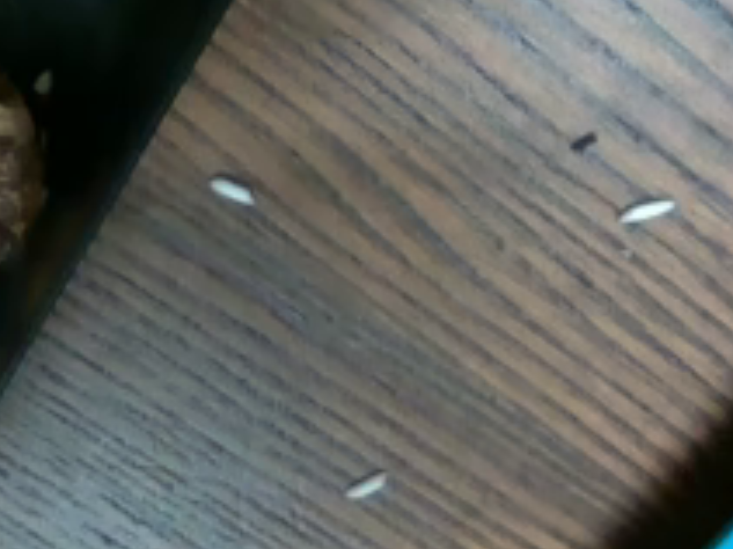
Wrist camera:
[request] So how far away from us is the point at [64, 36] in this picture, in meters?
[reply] Maybe 0.146 metres.
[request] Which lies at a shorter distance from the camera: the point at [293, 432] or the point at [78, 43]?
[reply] The nearer one is the point at [78, 43].
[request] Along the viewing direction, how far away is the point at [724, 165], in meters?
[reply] About 0.162 metres.
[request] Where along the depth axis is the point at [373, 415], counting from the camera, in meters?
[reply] The camera is 0.170 metres from the point at [373, 415].
